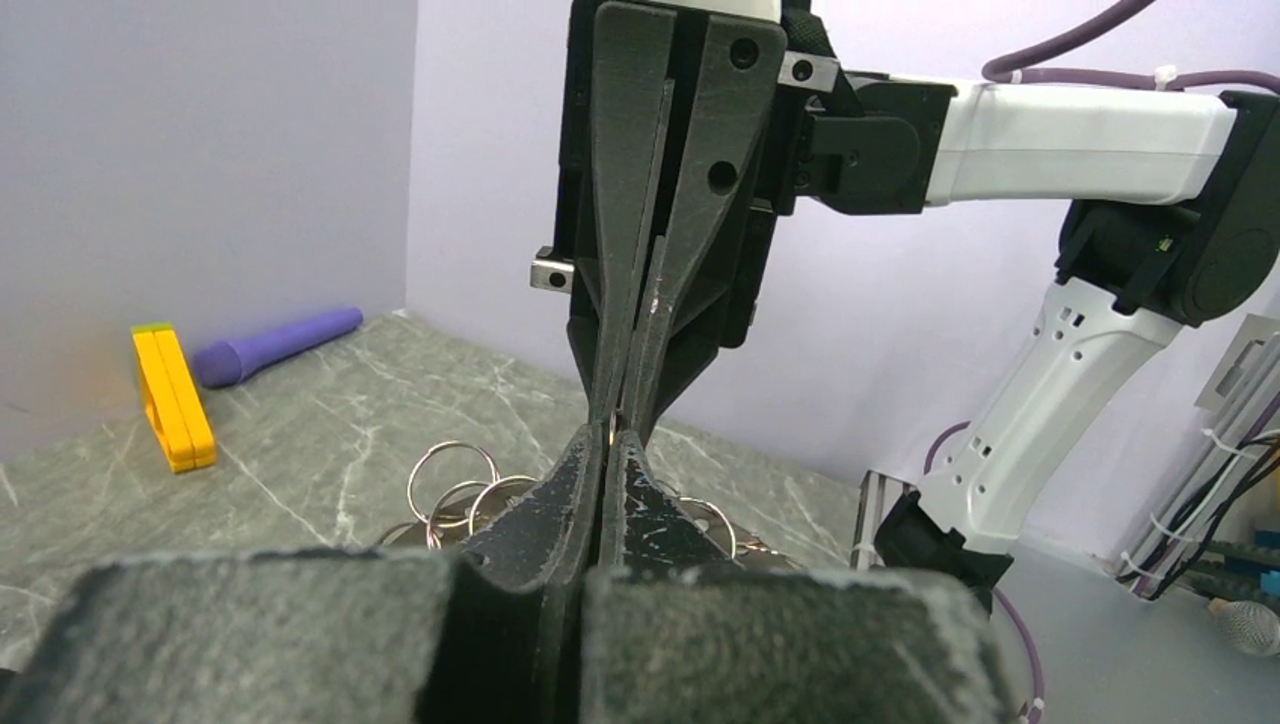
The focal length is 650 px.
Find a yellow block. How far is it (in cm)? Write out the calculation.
Location: (171, 400)
Edge pixels: (143, 326), (195, 468)
Size in pixels = √((195 - 143)² + (468 - 326)²) = 151 px
Actual size ≈ 14.3 cm
Distance = focal length · actual size / size in pixels = 650 · 14.3 / 151 = 61.6 cm
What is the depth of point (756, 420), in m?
0.845
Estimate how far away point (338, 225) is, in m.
0.825
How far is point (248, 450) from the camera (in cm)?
63.1
